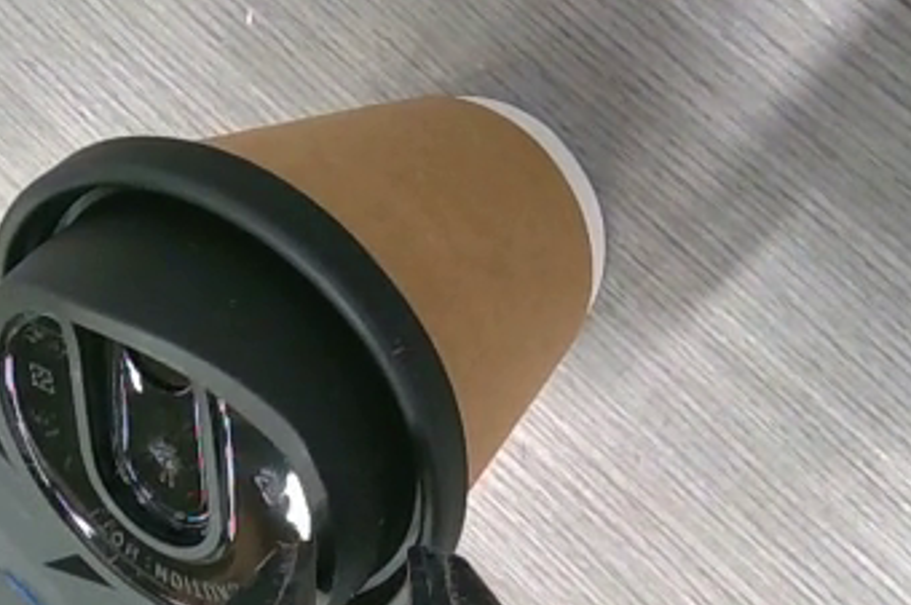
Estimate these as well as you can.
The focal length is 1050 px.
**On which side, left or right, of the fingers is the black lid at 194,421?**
Left.

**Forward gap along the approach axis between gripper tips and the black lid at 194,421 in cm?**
Roughly 1.9 centimeters.

